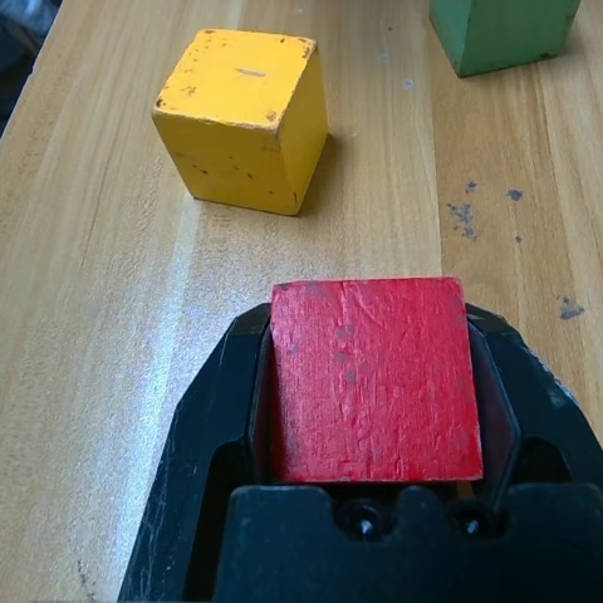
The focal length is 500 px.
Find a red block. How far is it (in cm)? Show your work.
Position in the image: (374, 405)
Opposite edges: (376, 280), (376, 481)
Apparent size = 481 − 280 = 201 px
Physical size ≈ 4.1 cm
Depth = focal length × physical size ÷ apparent size = 500 × 4.1 ÷ 201 = 10.2 cm
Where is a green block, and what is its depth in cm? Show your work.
Position in the image: (484, 34)
Opposite edges: (439, 38), (565, 38)
Apparent size = 565 − 439 = 126 px
Physical size ≈ 4.7 cm
Depth = focal length × physical size ÷ apparent size = 500 × 4.7 ÷ 126 = 18.7 cm
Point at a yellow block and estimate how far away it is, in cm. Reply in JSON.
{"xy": [238, 112], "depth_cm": 14.0}
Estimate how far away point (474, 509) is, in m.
0.061
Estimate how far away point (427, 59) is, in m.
0.198
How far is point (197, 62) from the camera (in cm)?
15.2
